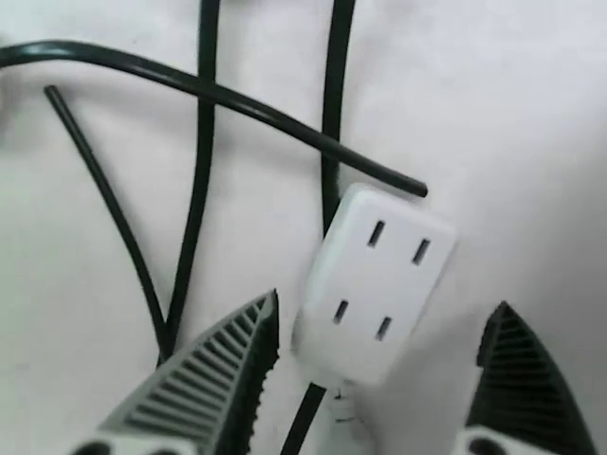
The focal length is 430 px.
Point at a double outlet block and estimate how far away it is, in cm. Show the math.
Position in the image: (374, 275)
Edges: (310, 270), (418, 320)
Size in pixels = √((418 − 310)² + (320 − 270)²) = 119 px
True size ≈ 3.4 cm
Distance from the camera = focal length × true size / size in pixels = 430 × 3.4 / 119 = 12.3 cm
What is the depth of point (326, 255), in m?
0.122
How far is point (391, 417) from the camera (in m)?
0.141
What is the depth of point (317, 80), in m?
0.111
